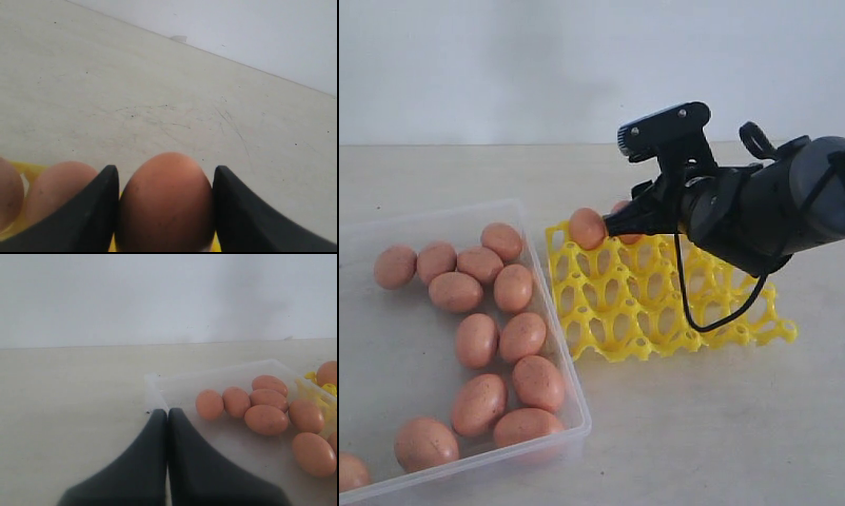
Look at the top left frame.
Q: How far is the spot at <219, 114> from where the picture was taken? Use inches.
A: Roughly 11.0 in.
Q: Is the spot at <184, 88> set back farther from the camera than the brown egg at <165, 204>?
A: Yes.
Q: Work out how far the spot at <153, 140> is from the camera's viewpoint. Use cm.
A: Roughly 23.9 cm.
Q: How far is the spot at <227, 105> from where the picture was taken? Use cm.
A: Roughly 29.0 cm.
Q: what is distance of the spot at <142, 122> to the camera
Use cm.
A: Roughly 25.0 cm.
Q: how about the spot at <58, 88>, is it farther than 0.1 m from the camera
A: Yes.
